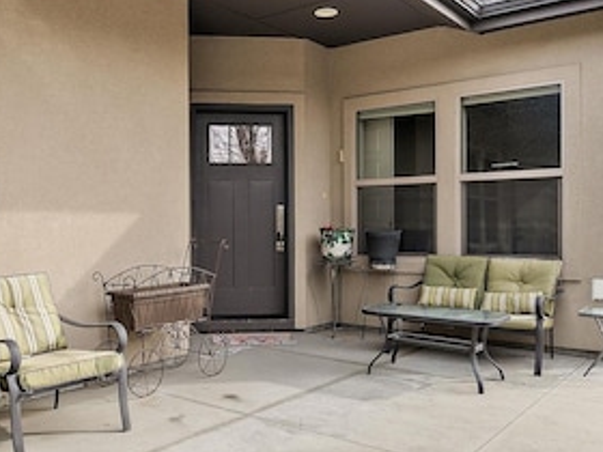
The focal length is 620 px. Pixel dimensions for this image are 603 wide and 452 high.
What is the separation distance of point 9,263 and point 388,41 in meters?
4.47

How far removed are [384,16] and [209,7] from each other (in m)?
1.65

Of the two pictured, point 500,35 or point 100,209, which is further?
point 500,35

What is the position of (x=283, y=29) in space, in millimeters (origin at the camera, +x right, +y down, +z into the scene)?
(-211, -1999, 6302)

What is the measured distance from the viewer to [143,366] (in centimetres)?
499

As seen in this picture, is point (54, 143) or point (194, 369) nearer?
point (54, 143)

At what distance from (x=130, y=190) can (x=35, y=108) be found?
1.00 meters

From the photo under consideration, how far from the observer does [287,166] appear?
21.5 feet

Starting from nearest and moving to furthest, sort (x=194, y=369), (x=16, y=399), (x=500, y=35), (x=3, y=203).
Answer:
1. (x=16, y=399)
2. (x=3, y=203)
3. (x=194, y=369)
4. (x=500, y=35)

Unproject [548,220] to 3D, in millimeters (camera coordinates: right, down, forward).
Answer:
(2215, -49, 5870)

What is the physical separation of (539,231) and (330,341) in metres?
2.21

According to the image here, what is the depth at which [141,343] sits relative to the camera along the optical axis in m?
4.93

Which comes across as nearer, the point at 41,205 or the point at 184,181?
the point at 41,205

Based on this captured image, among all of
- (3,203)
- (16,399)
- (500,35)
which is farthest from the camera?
(500,35)

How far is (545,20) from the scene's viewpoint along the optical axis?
5739mm

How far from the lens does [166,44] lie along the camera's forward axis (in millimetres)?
5186

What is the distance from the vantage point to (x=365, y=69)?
22.3 ft

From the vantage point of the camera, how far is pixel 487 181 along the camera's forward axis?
6.15 metres

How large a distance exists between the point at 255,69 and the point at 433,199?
2.28 meters

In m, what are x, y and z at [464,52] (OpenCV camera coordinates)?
(1.56, -1.69, 6.23)

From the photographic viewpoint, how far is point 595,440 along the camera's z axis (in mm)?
3539

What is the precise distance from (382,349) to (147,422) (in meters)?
2.61

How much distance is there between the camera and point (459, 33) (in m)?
6.25
